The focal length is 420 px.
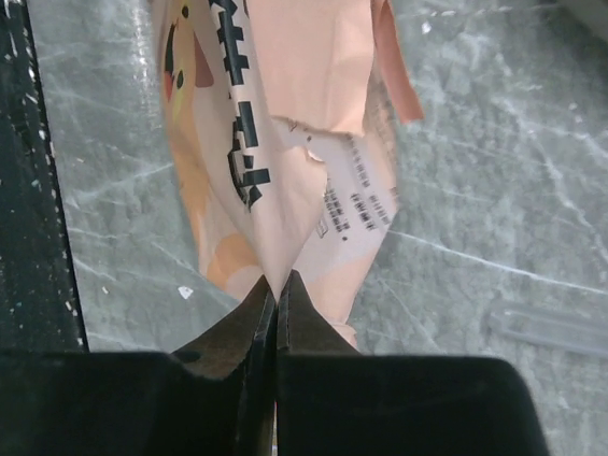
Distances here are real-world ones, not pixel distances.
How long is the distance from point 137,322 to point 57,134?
0.14 m

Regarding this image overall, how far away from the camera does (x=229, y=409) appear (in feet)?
0.17

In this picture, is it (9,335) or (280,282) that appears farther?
(9,335)

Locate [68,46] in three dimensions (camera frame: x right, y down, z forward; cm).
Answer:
(-15.0, -11.6, 26.4)

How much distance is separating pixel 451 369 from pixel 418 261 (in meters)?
0.29

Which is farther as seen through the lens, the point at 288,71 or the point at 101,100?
the point at 101,100

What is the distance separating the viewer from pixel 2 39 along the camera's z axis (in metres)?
0.26

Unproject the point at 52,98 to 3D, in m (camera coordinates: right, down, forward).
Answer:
(-0.163, -0.084, 0.268)

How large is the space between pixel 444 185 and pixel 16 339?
0.32 m

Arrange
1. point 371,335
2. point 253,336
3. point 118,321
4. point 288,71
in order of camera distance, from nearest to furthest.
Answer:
point 253,336 → point 288,71 → point 118,321 → point 371,335

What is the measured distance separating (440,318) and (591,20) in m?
0.22

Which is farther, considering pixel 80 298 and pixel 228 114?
pixel 80 298

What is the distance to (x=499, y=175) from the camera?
306 millimetres

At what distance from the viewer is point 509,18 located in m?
0.29

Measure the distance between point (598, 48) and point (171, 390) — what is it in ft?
1.22

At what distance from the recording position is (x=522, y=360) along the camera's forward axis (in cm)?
33.1

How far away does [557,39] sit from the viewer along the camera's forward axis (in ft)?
0.97

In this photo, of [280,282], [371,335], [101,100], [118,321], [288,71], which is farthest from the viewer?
[371,335]

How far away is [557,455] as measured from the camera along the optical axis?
348 mm

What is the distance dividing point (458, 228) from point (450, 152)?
56mm

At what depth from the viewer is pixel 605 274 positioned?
32.7 centimetres

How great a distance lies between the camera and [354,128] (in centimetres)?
18.1

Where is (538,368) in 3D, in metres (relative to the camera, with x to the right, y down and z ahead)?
(0.185, 0.111, 0.333)
